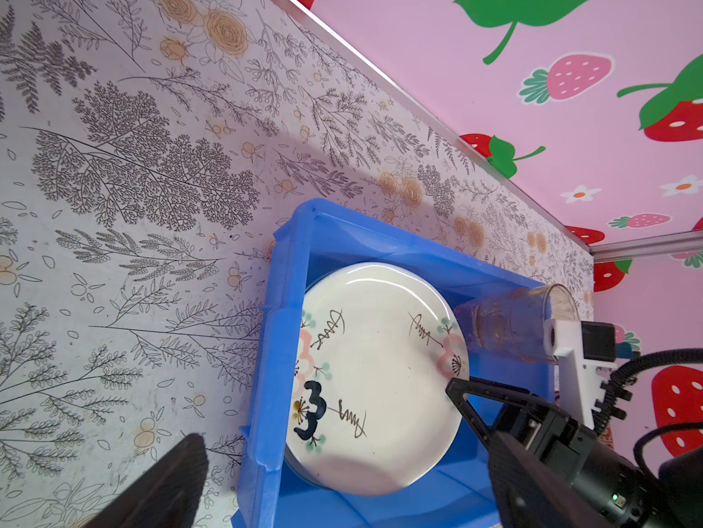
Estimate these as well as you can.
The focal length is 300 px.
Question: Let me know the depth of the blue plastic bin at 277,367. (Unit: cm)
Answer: The camera is 19.0 centimetres from the blue plastic bin at 277,367.

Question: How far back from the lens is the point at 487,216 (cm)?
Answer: It's roughly 51.7 centimetres from the lens.

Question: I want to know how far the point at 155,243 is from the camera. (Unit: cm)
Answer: 24.6 centimetres from the camera.

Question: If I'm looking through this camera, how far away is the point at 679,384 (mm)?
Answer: Estimated at 619 millimetres.

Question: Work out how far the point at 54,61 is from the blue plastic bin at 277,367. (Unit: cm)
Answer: The distance is about 26.5 centimetres.

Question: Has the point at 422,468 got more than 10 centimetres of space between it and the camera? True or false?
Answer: true

